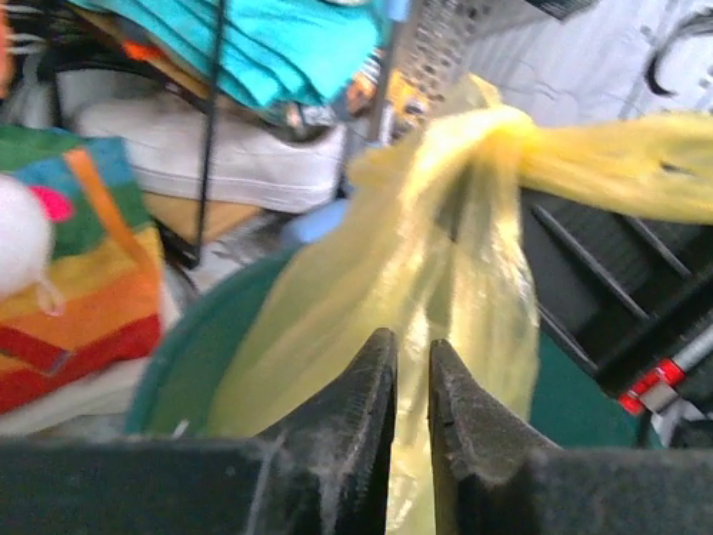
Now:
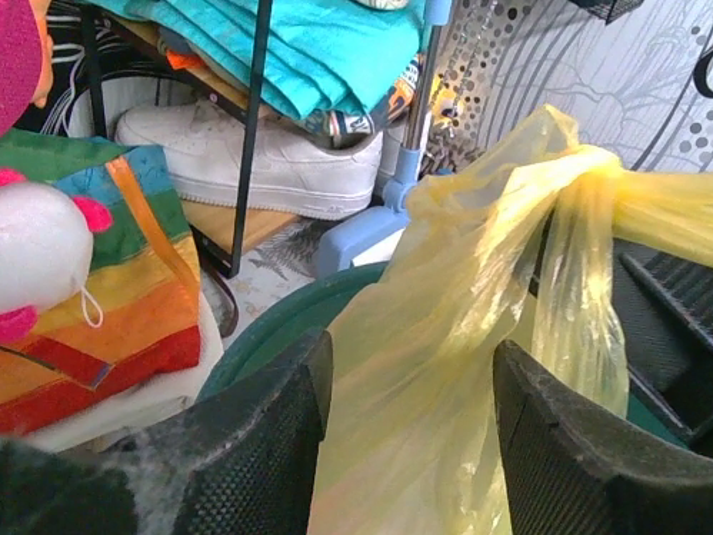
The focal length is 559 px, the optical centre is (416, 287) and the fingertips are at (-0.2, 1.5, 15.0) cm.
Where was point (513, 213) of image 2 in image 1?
[432, 164]
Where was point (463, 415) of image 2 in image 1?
[398, 351]
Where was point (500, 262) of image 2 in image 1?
[423, 208]
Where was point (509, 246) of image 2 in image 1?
[430, 194]
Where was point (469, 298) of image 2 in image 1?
[396, 239]
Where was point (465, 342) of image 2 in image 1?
[394, 281]
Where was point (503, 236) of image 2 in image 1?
[424, 185]
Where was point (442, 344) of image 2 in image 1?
[374, 282]
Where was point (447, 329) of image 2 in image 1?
[379, 269]
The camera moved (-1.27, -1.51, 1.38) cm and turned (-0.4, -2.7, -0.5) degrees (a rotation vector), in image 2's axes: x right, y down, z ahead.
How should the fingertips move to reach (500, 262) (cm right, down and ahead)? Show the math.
In image 1: (423, 208)
Lens distortion: small
Corrected for the turn = (423, 208) rotated by (0.4, 2.7, 0.5) degrees = (450, 204)
Parallax in y = 204 − 262 = -58 px
Pixels from centre = 204 − 287 = -83 px
Depth = (focal length × move down − pixels from centre × move ahead) ÷ parallax = (559 × (-1.51) − (-83) × 1.38) ÷ (-58) = (-844.09 − (-114.54)) ÷ (-58) = -729.55 ÷ (-58) = 12.6 cm
Right of the camera = (x − centre x) × depth ÷ focal length = (500 − 416) × 12.6 ÷ 559 = 1.9 cm
Down from the camera = (y − centre y) × depth ÷ focal length = (262 − 287) × 12.6 ÷ 559 = -0.6 cm
From the fingertips = (right, down, depth) − fingertips = (1.9, -0.6, 12.6) − (-0.2, 1.5, 15.0) = (2.1, -2.1, -2.4) cm
Would the fingertips close on that exact spot? no
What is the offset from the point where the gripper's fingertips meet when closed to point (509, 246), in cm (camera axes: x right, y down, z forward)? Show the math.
In image 1: (430, 194)
Lens distortion: small
Corrected for the turn = (430, 194) rotated by (0.4, 2.7, 0.5) degrees = (457, 190)
Parallax in y = 190 − 246 = -56 px
Pixels from centre = 190 − 287 = -97 px
Depth = (focal length × move down − pixels from centre × move ahead) ÷ parallax = (559 × (-1.51) − (-97) × 1.38) ÷ (-56) = (-844.09 − (-133.86)) ÷ (-56) = -710.23 ÷ (-56) = 12.7 cm
Right of the camera = (x − centre x) × depth ÷ focal length = (509 − 416) × 12.7 ÷ 559 = 2.1 cm
Down from the camera = (y − centre y) × depth ÷ focal length = (246 − 287) × 12.7 ÷ 559 = -0.9 cm
From the fingertips = (right, down, depth) − fingertips = (2.1, -0.9, 12.7) − (-0.2, 1.5, 15.0) = (2.3, -2.4, -2.3) cm
Would the fingertips close on that exact spot? no
